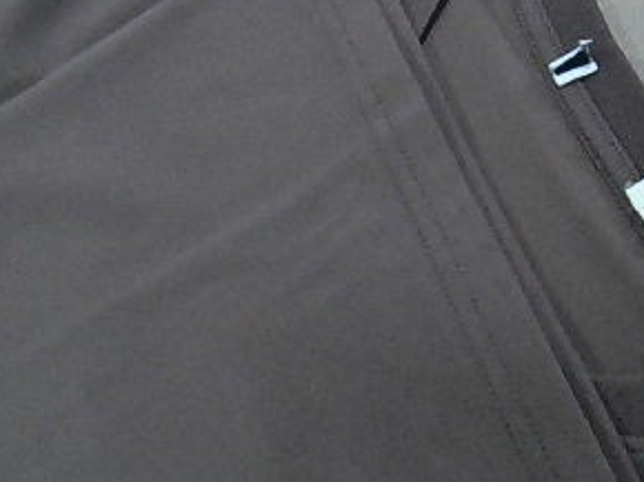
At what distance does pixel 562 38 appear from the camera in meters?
0.315

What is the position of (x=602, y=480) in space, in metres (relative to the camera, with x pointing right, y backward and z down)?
(0.073, -0.262, 0.063)

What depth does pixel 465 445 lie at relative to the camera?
282 millimetres

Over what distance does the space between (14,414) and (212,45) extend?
14.7cm

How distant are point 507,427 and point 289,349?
7.5 centimetres

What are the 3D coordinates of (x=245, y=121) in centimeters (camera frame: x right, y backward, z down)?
(-2.6, -35.9, -4.1)

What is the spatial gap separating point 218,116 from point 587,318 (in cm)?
15.3

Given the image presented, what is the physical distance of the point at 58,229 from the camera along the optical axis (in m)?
0.379

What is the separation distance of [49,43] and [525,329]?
0.771 feet

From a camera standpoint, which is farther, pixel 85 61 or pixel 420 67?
pixel 85 61

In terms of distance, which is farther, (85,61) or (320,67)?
(85,61)

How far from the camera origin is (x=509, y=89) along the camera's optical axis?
0.318 m

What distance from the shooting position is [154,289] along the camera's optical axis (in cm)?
35.1

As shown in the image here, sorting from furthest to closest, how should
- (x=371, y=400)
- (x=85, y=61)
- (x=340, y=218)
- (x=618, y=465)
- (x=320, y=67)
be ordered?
(x=85, y=61) → (x=320, y=67) → (x=340, y=218) → (x=371, y=400) → (x=618, y=465)

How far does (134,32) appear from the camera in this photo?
399 mm

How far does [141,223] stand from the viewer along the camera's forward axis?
1.193ft

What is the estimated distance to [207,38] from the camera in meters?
0.381

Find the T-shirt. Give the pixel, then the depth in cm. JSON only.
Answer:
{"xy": [116, 409], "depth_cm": 34.0}
